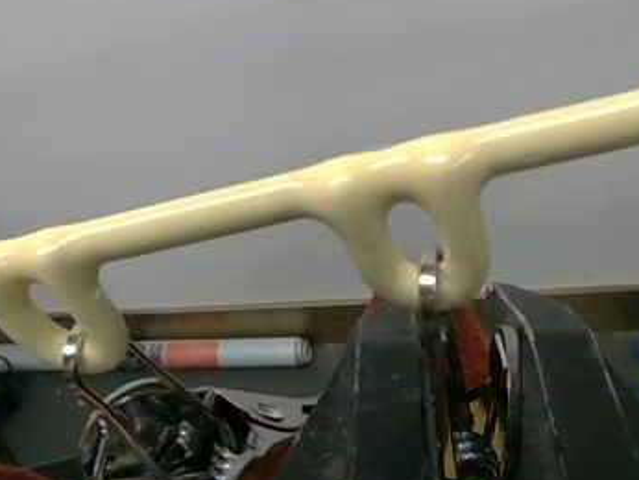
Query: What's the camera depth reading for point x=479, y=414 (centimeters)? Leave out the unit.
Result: 8.8
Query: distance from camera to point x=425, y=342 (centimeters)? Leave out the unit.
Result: 7.9
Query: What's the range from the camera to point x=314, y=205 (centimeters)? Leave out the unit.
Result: 7.8
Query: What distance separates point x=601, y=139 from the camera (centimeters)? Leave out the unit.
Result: 7.1
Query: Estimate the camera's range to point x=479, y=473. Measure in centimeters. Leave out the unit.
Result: 8.4
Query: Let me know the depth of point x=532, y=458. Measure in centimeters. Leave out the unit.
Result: 7.1
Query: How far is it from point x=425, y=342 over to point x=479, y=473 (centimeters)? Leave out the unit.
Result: 1.9
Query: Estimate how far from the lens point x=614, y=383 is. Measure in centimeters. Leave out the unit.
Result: 7.1
